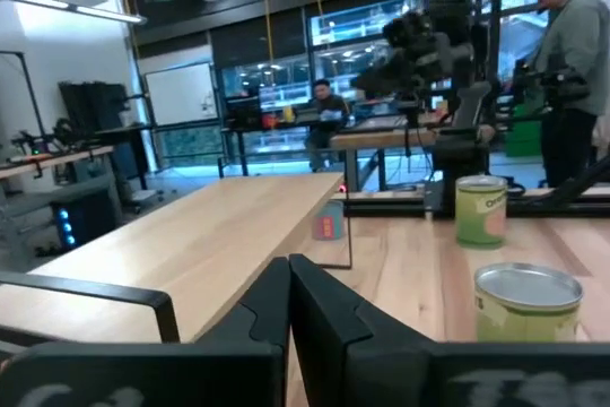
- Please, the length of the green-labelled can at (480, 205) (centimetres)?
- around 11.1 centimetres
- How far does the green-labelled can at (480, 205) lie from the point of view of this shot (centimetres)?
- around 53.6 centimetres
